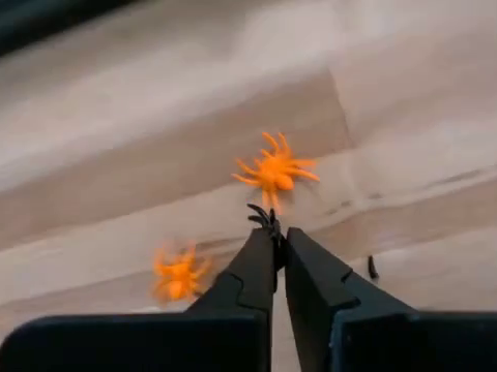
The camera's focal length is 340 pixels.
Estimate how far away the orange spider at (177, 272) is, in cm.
15.3
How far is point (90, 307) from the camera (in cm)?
15.8
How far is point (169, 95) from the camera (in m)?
0.154
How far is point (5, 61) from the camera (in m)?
0.174
